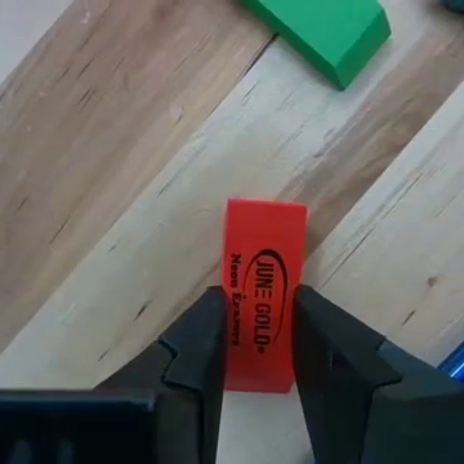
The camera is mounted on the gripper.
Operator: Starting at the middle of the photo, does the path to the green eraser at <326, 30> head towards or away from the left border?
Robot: away from
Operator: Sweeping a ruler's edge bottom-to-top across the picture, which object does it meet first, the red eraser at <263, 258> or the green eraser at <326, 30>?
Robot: the red eraser
